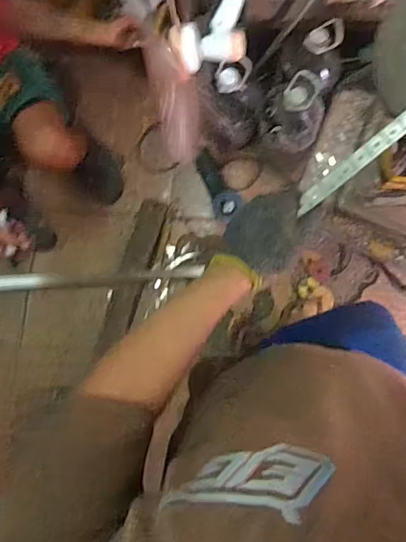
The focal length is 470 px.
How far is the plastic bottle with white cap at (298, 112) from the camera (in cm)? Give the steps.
Endpoints: (308, 70), (285, 154)
Physical size ≈ 23.0 cm
Apparent size = √((308 − 285)² + (154 − 70)²) = 87 px
Depth = focal length × physical size / apparent size = 470 × 23.0 / 87 = 124.3 cm
